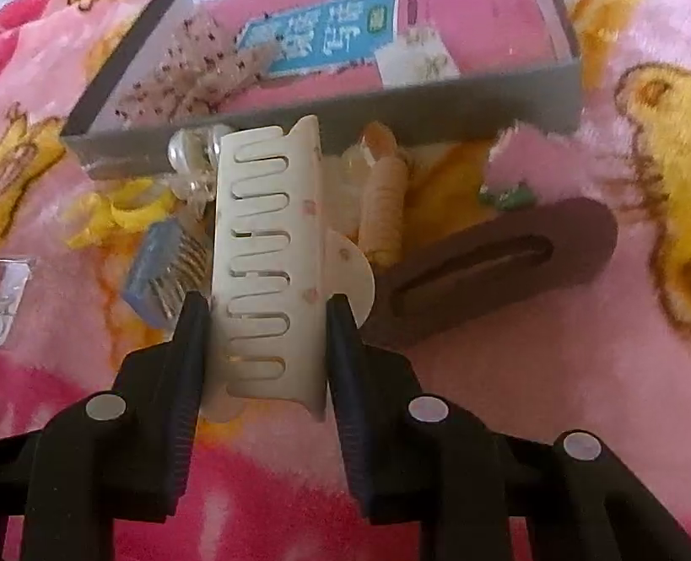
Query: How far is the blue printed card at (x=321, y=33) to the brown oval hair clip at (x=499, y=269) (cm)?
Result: approximately 22.4 cm
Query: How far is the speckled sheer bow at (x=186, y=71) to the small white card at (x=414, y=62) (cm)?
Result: approximately 14.6 cm
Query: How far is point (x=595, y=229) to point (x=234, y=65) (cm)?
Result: approximately 22.1 cm
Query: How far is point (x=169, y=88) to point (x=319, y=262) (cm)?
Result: approximately 23.1 cm
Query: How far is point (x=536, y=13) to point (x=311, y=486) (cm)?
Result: approximately 28.2 cm
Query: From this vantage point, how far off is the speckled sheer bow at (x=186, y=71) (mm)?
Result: approximately 299 mm
